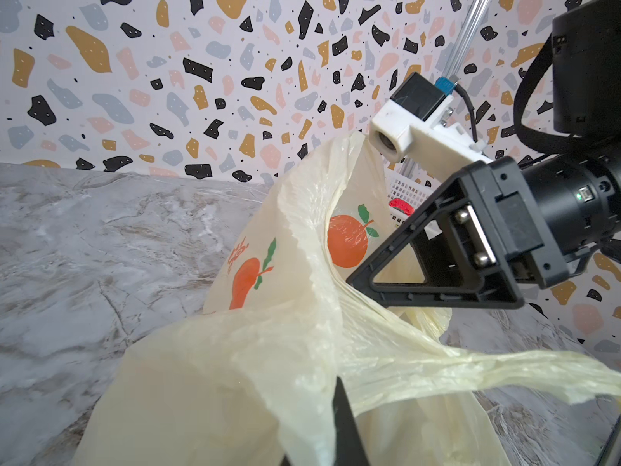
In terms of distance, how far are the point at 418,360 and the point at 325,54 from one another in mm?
676

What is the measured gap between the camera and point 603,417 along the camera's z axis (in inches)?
14.13

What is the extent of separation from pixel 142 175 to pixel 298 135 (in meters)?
0.362

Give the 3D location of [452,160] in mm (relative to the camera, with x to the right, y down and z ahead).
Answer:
(92, -43, 165)

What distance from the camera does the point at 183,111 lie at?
56.9cm

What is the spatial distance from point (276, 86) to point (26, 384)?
1.965 ft

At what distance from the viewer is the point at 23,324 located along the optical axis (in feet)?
0.900

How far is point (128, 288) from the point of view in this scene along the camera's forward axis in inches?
13.27

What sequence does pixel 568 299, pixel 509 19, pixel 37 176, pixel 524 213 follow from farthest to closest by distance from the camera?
pixel 509 19 → pixel 568 299 → pixel 37 176 → pixel 524 213

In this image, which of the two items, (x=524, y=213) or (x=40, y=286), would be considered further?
(x=40, y=286)

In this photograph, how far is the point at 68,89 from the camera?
1.581 feet

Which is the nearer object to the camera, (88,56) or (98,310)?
(98,310)

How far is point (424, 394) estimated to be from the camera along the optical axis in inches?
4.03

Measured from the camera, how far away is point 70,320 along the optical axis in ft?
0.945

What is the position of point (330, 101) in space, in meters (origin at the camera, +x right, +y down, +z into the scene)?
(0.054, -0.314, 0.690)

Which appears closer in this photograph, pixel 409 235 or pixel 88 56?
pixel 409 235

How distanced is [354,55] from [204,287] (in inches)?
24.06

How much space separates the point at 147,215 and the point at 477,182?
488mm

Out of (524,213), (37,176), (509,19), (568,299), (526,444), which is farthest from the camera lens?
(509,19)

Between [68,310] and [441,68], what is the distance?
0.970 m

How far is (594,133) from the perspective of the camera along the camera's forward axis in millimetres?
138

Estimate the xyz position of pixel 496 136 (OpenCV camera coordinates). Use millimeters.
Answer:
(513, -246, 693)

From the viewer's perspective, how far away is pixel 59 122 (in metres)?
0.498
